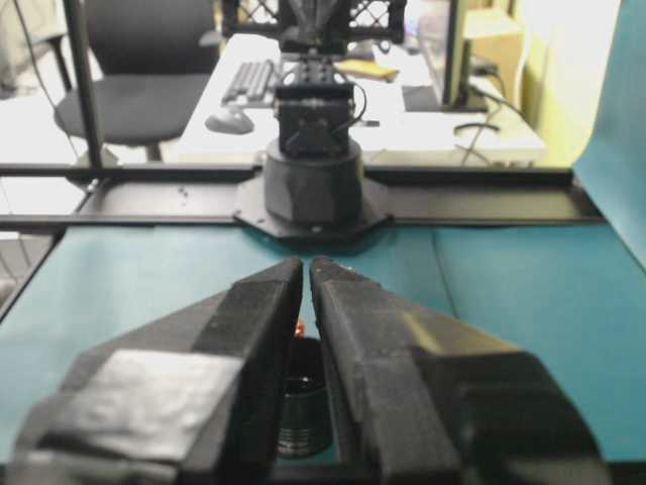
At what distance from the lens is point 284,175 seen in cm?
72.0

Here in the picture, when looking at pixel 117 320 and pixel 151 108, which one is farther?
pixel 151 108

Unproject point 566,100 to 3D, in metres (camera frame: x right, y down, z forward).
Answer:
(0.689, -0.512, 1.871)

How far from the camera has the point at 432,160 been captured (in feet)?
3.644

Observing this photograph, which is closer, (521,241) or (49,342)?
(49,342)

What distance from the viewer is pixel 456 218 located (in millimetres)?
833

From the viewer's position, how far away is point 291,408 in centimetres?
43.7

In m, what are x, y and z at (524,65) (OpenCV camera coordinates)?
(0.645, -0.708, 2.148)

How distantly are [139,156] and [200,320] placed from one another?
1966mm

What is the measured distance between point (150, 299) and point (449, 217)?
398 mm

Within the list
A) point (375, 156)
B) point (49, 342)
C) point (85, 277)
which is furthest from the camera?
point (375, 156)

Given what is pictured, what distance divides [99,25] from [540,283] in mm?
1884

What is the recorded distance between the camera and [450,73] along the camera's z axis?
47.72 inches

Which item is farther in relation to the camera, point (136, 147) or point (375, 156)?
point (136, 147)

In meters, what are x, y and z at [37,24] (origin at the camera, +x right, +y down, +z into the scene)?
(-1.143, -0.950, 2.399)

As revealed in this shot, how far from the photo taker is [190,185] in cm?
93.3

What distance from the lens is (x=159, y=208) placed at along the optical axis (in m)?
0.862

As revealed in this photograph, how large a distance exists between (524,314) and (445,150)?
0.523m

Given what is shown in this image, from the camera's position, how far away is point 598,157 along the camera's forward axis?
863mm

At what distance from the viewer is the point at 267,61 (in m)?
1.600

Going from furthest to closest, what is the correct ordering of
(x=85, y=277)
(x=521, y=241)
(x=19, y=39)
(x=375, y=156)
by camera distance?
(x=19, y=39) → (x=375, y=156) → (x=521, y=241) → (x=85, y=277)

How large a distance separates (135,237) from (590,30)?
1.451 metres

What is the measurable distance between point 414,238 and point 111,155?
19.95 inches
